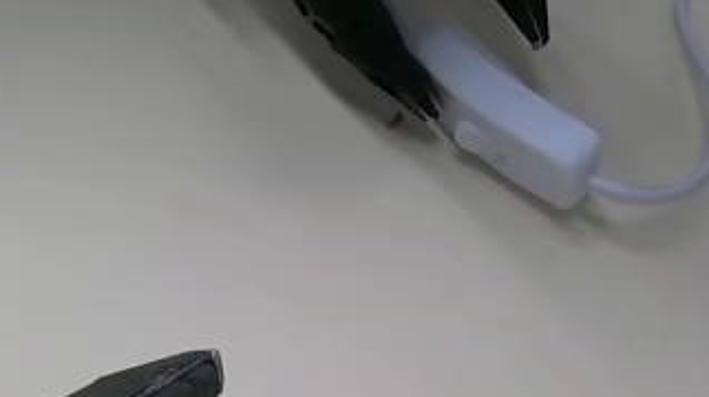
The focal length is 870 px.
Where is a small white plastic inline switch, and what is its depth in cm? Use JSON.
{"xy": [511, 126], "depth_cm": 22.7}
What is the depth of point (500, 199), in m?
0.240
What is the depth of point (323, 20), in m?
0.226
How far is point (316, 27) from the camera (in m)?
0.231
